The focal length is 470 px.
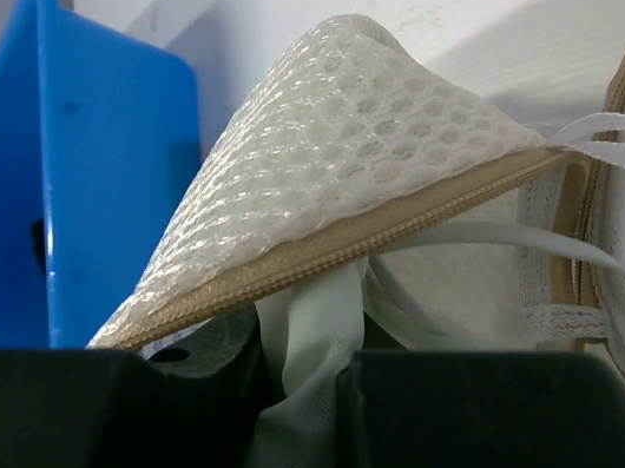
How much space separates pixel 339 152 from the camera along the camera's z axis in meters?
0.091

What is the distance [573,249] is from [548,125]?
63 mm

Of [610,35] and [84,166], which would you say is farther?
[84,166]

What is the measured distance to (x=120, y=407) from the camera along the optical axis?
32 millimetres

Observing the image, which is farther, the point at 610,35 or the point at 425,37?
the point at 425,37

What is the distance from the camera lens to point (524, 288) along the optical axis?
7.36 inches

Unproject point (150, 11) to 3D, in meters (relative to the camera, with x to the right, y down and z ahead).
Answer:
(-0.168, -0.231, 0.470)

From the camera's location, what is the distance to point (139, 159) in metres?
0.343

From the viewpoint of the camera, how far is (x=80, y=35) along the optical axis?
1.023 feet

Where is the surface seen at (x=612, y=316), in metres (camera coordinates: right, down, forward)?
(0.110, 0.030, 0.167)

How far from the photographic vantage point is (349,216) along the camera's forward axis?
8.5 cm

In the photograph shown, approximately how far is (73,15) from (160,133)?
0.098 m

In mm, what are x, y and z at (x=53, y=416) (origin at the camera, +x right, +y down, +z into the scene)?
(-18, 12, 32)

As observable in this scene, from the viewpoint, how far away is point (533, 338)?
0.187 meters

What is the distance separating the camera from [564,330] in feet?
0.590

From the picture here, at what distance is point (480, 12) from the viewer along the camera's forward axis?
0.209 meters

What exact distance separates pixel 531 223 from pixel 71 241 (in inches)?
10.35

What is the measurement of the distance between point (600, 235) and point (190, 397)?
0.171 m

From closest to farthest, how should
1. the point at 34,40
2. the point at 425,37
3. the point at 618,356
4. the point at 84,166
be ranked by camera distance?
the point at 618,356 → the point at 425,37 → the point at 84,166 → the point at 34,40

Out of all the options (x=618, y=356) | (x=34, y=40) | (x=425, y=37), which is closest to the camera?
(x=618, y=356)

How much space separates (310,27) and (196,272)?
0.253 meters

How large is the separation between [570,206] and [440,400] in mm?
169
